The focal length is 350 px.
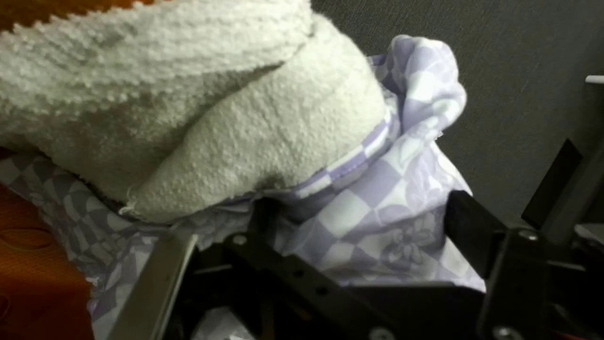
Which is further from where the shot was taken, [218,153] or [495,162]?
[495,162]

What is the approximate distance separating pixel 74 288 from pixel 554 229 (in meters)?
2.003

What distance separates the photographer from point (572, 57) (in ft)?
4.527

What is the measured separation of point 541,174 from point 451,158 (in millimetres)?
611

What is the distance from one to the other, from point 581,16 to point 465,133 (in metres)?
0.676

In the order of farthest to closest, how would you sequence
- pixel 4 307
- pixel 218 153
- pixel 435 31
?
pixel 435 31 → pixel 4 307 → pixel 218 153

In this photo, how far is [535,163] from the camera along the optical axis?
148.8 centimetres

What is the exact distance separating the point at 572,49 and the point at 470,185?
0.678 metres

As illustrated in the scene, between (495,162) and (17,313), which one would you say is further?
(495,162)

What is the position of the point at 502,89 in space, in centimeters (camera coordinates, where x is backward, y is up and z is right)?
(-124.8, 29.4, 71.5)

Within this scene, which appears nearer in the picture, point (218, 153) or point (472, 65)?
point (218, 153)

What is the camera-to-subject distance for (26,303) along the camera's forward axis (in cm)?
42.0

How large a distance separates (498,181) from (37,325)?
1.490 metres

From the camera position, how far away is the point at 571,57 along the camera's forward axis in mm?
1376

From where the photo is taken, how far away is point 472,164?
1.302 meters

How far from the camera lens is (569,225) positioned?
1751mm

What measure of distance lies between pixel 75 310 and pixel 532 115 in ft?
5.157

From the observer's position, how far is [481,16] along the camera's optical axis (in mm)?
1100

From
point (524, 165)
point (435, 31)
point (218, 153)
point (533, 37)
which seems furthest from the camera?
point (524, 165)

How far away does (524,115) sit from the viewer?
1.350 metres

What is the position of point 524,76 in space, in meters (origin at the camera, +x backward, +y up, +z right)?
(-1.278, 0.350, 0.811)

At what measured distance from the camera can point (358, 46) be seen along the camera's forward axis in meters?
0.941

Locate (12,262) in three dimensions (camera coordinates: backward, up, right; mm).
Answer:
(-401, -105, -337)
